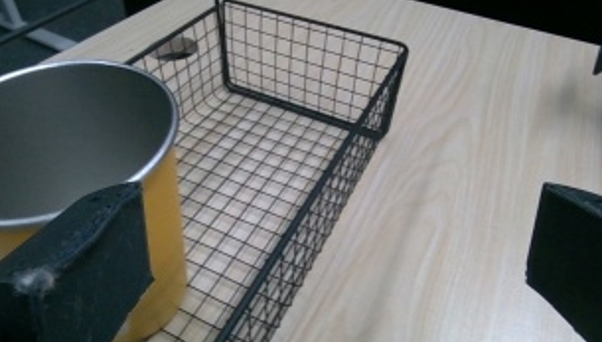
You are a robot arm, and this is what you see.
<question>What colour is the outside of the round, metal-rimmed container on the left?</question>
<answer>The outside of the container is yellow.</answer>
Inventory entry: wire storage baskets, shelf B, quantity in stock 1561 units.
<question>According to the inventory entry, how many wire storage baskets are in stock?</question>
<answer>1561 units</answer>
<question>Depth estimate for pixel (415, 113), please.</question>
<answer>36.0 centimetres</answer>
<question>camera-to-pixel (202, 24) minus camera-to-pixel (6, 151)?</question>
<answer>28.9 centimetres</answer>
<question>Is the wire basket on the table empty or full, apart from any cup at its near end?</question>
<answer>Empty</answer>
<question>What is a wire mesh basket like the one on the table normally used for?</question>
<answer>Holding and organising items</answer>
